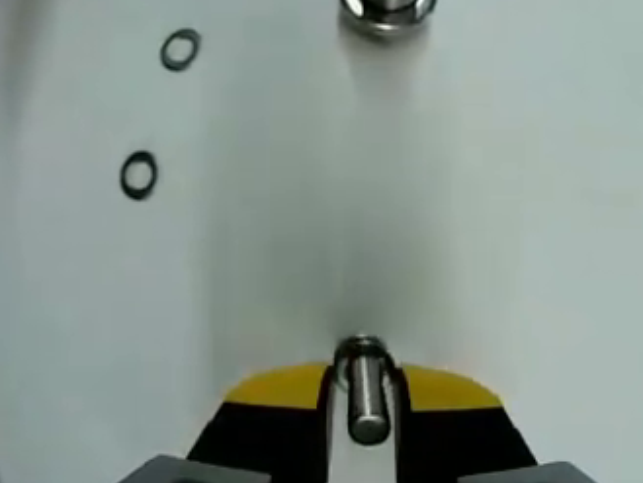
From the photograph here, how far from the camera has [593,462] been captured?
13.5cm

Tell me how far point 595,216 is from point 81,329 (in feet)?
0.705

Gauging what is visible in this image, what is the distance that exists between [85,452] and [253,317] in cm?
11.6

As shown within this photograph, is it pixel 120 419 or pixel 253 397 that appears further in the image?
pixel 120 419

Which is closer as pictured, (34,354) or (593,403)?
(593,403)

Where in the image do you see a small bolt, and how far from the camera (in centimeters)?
[366,409], 9.4 centimeters

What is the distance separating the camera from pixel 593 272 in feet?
0.446

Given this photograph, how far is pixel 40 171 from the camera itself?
0.157 m

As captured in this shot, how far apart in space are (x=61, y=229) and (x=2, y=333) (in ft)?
0.234

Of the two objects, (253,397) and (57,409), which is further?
(57,409)

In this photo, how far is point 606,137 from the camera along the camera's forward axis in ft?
0.443

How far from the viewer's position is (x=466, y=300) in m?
0.141

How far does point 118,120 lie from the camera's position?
0.153m

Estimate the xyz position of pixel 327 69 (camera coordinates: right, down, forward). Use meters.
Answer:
(0.002, -0.064, 0.145)

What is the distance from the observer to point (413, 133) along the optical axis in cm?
14.2

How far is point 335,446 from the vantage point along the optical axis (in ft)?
0.475

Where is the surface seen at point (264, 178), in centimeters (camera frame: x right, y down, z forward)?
(-2.0, -2.2, 14.7)

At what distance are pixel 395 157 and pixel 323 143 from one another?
2.6cm
